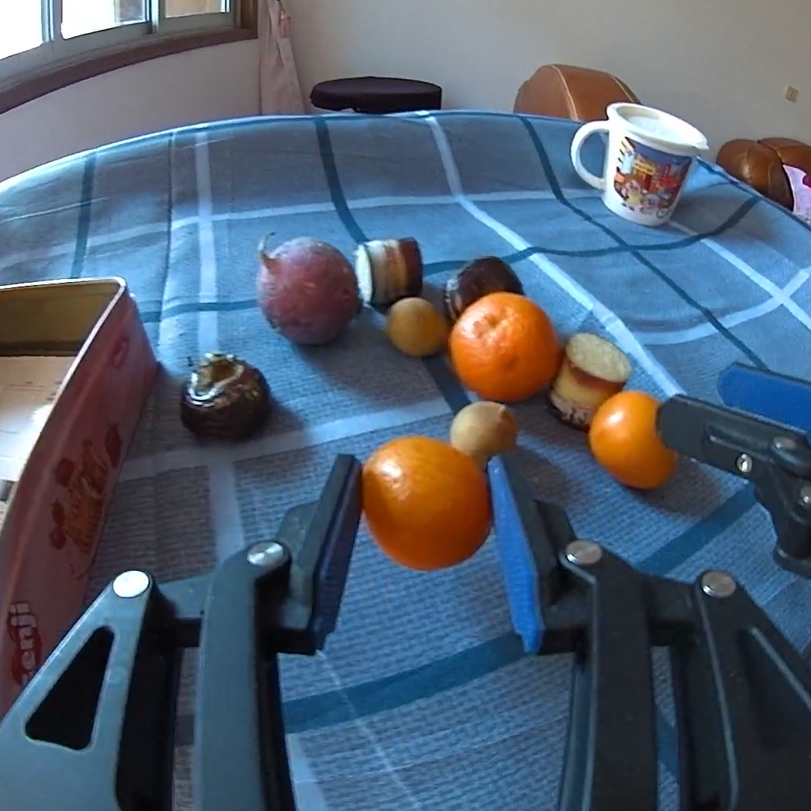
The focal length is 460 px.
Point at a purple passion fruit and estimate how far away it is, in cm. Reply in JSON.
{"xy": [306, 289], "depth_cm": 19.2}
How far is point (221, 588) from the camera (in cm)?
6.6
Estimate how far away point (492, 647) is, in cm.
12.0
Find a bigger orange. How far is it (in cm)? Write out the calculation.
Pixel: (500, 345)
Edge pixels: (479, 299), (528, 398)
Size in the image = sqrt((528 - 479)^2 + (398 - 299)^2) = 110 px
Actual size ≈ 4.7 cm
Depth = focal length * actual size / size in the image = 460 * 4.7 / 110 = 19.7 cm
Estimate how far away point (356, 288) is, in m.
0.211
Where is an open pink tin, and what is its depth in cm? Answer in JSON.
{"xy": [36, 289], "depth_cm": 16.5}
